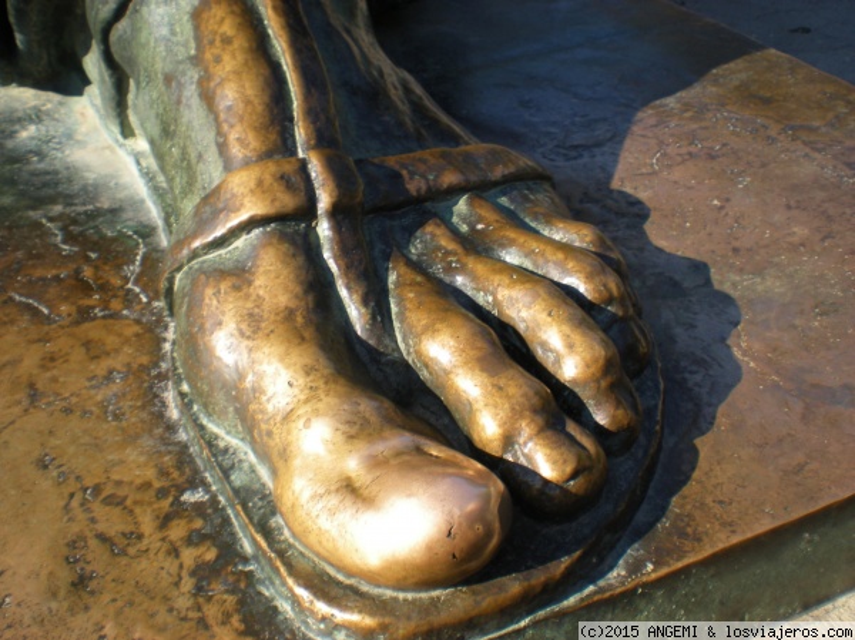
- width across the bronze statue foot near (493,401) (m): 0.4
